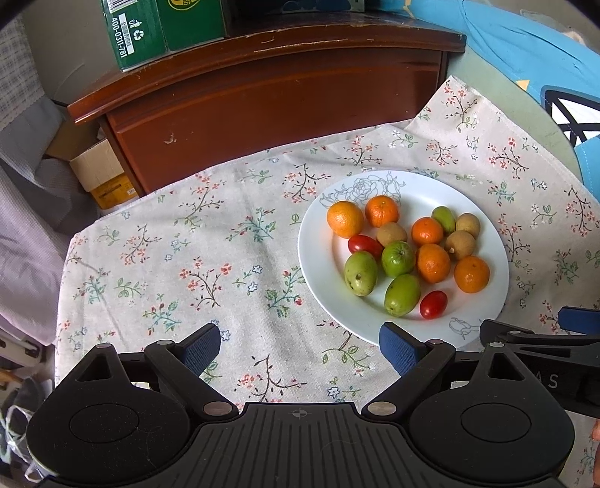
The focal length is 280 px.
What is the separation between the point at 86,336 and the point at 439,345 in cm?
30.5

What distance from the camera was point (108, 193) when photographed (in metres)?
0.417

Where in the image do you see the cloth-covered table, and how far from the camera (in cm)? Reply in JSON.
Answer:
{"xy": [168, 262], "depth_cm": 26.4}

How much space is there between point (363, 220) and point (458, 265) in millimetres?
93

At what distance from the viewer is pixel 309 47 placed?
0.225 m

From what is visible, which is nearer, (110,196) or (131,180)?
(131,180)

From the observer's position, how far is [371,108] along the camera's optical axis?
0.325 m

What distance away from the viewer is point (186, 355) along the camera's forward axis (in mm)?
100

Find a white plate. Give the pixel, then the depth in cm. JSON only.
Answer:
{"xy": [483, 222], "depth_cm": 24.6}

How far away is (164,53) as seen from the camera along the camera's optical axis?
190 mm

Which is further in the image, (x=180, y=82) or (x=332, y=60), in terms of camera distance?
(x=332, y=60)

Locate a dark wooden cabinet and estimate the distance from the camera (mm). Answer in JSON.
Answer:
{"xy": [270, 94], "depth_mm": 273}

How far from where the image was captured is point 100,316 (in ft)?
0.763

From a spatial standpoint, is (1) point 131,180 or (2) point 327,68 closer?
(2) point 327,68

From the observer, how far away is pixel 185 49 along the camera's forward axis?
0.194 m

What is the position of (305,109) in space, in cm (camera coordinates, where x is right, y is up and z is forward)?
(0.6, 18.0, 30.3)

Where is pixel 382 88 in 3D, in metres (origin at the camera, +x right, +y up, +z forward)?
(0.105, 0.220, 0.303)

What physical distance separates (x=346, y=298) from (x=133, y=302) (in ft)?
0.669

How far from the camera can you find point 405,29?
22.3cm

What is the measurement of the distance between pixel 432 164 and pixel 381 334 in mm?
277
